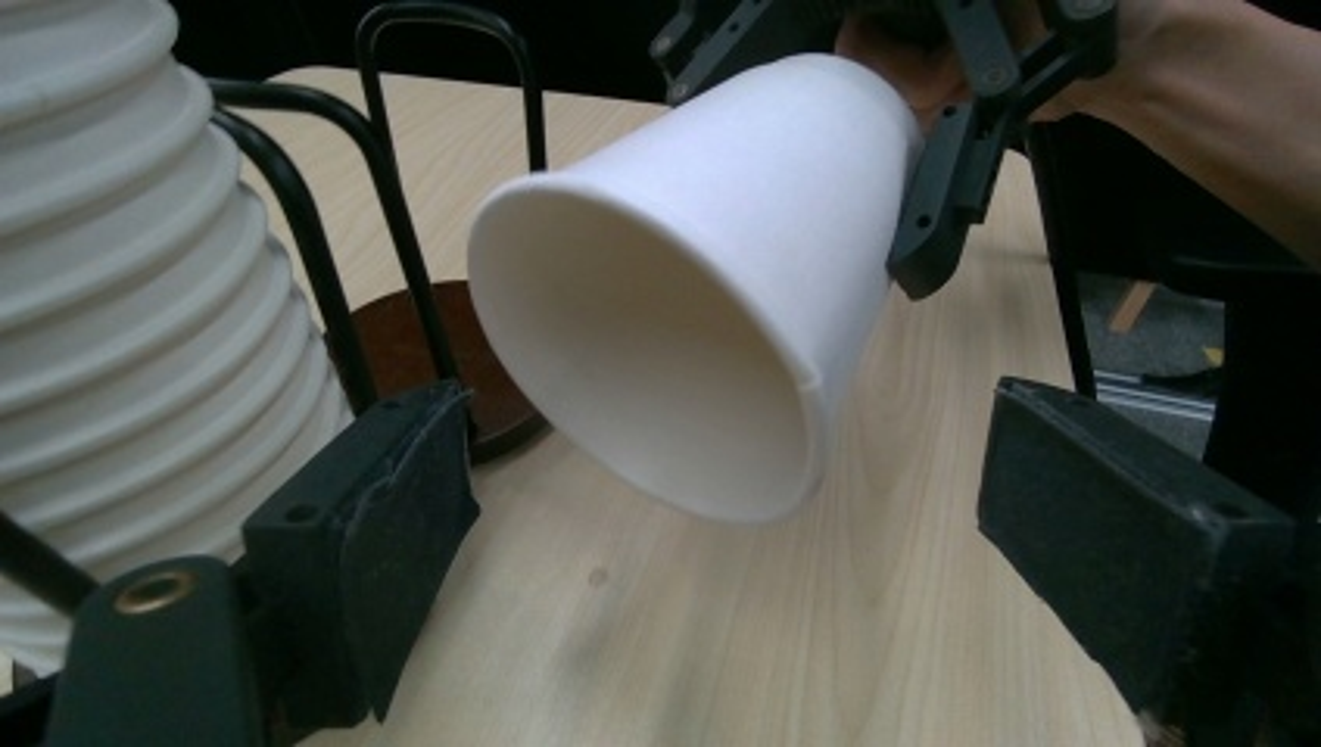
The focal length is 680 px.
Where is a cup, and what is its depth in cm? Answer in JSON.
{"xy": [767, 216], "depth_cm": 11.3}
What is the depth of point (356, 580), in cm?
6.6
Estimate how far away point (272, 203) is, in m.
0.387
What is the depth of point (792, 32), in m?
0.192
